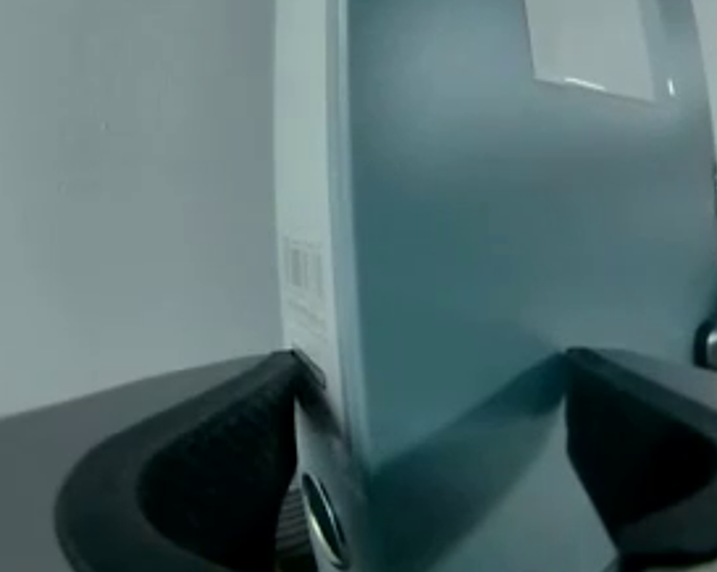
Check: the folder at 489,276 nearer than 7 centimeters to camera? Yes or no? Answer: no
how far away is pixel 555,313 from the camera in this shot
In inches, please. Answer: 3.9 inches from the camera.
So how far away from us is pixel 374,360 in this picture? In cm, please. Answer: Maybe 8.0 centimeters.
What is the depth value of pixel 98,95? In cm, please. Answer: Around 14.7 centimeters.
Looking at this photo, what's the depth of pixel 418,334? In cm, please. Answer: It's 8.3 centimeters away.
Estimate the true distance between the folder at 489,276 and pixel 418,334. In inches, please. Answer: About 0.9 inches, straight-line.
